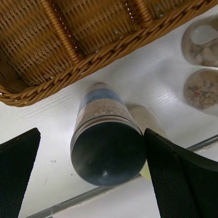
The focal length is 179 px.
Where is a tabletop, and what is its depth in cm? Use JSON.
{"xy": [7, 122], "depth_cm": 27.6}
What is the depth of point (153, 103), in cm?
27.6
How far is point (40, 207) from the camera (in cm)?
33.0
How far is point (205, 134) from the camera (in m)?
0.297
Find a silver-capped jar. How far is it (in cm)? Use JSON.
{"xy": [107, 145], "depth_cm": 12.6}
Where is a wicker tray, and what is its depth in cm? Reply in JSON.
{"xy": [21, 54], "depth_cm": 24.0}
